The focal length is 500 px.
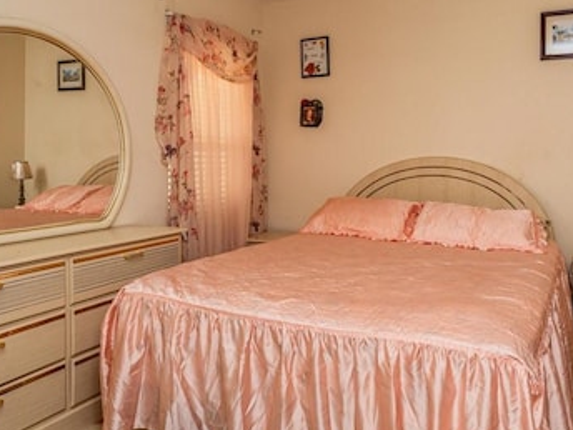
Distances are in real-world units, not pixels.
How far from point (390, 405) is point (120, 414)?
1165 mm

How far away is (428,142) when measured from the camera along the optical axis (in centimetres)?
358

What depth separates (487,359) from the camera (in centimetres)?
144

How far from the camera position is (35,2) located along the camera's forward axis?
2501 mm

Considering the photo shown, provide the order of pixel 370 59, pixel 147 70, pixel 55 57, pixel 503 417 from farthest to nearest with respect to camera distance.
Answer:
pixel 370 59
pixel 147 70
pixel 55 57
pixel 503 417

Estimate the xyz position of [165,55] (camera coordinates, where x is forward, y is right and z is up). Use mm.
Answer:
(3219, -766, 1026)

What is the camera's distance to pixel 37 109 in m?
2.59

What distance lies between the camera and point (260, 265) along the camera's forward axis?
8.11 feet

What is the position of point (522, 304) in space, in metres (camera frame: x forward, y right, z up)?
(1.82, 0.86, -0.32)

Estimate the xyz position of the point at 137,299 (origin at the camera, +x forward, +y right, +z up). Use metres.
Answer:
(2.16, -0.60, -0.34)

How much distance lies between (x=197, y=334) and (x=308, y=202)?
2.28m

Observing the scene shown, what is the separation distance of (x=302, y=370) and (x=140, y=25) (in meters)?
2.33

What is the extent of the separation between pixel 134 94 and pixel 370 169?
178 cm

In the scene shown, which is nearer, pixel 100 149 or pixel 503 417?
pixel 503 417

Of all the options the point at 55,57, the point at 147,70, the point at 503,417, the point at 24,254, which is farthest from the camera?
the point at 147,70

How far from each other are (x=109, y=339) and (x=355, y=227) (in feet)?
5.47

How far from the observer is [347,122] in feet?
12.8

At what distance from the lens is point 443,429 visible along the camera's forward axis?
151cm

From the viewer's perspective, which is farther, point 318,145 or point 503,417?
point 318,145

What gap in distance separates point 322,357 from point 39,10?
7.08 ft

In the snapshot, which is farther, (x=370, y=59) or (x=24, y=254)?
(x=370, y=59)

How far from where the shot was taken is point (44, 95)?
2.60m

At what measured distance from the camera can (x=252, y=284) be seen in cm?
215
